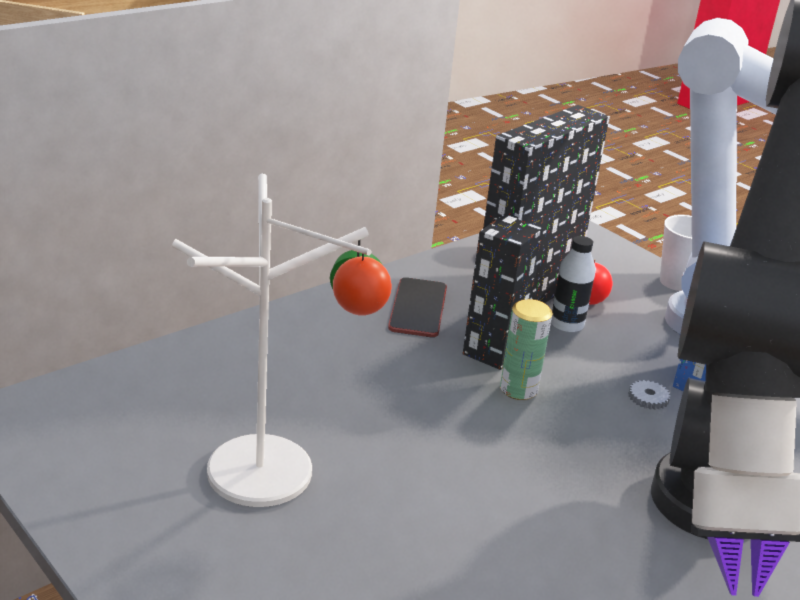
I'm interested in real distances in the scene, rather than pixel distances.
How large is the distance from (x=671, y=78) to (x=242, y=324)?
3955mm

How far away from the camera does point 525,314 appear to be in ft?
4.694

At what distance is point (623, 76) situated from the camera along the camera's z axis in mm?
5063

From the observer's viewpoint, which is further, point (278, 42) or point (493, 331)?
point (278, 42)

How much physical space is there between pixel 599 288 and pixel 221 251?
719 millimetres

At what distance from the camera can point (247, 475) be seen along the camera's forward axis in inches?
50.85

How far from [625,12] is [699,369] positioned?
3.739 meters

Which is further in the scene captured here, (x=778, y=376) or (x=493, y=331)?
(x=493, y=331)

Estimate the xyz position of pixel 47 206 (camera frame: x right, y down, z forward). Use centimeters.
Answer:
(-56.2, -14.9, 174.3)

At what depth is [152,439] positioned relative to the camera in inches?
53.37

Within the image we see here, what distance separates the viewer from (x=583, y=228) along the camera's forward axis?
1.723m

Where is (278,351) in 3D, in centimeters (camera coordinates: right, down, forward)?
(-17.2, 7.3, 154.7)

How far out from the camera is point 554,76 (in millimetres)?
4865

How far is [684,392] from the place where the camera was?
131.5 cm

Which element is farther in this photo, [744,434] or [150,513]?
[150,513]

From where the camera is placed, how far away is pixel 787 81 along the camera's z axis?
1.026 m

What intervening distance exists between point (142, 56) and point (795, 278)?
116.6cm
